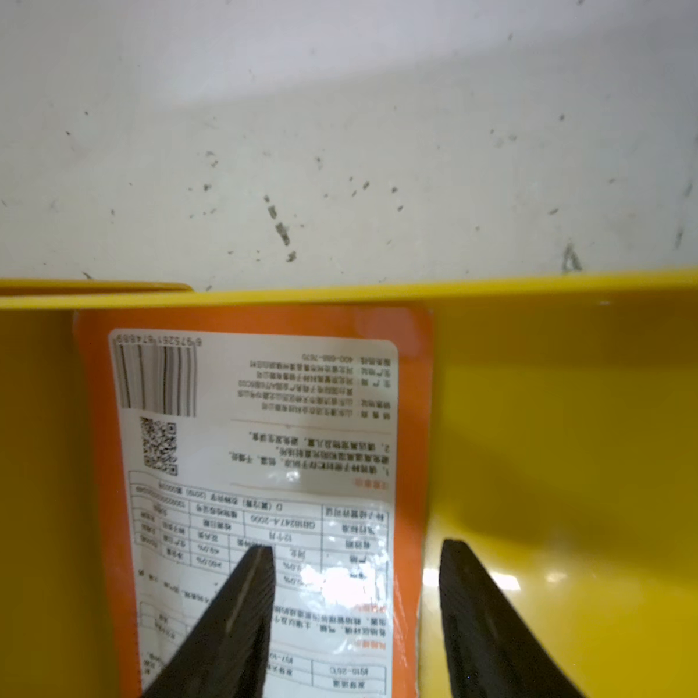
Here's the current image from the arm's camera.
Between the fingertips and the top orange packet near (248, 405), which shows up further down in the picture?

the fingertips

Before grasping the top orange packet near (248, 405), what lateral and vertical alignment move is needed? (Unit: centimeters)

3.1 cm left; 2.2 cm up

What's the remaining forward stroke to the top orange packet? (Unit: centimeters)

~3.2 cm

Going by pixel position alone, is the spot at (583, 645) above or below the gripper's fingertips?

below

